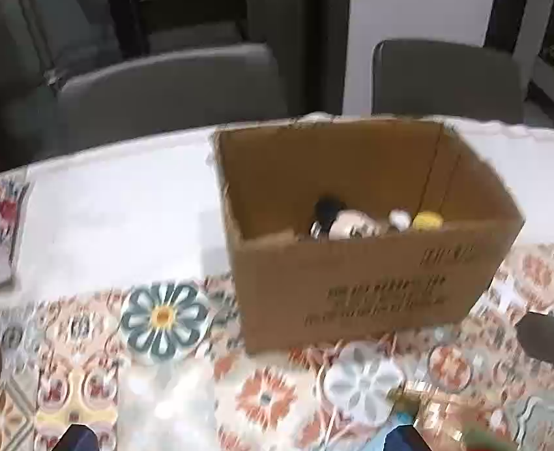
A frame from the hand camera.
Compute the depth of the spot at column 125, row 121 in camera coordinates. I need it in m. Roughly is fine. 0.61 m
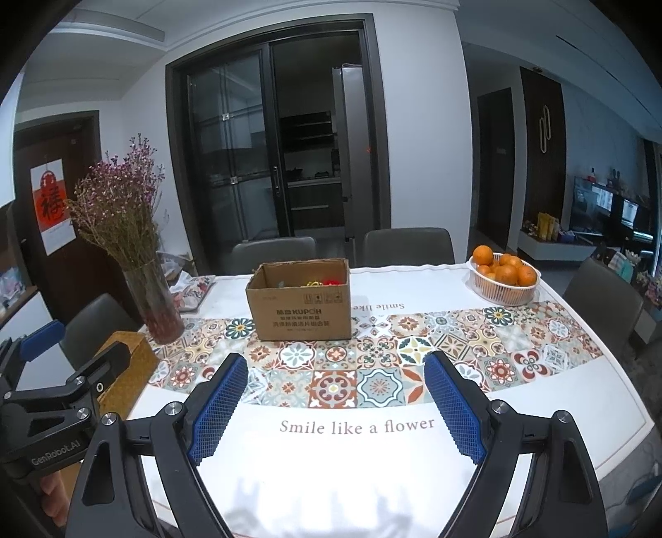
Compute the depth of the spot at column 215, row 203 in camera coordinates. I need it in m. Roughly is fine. 1.77 m
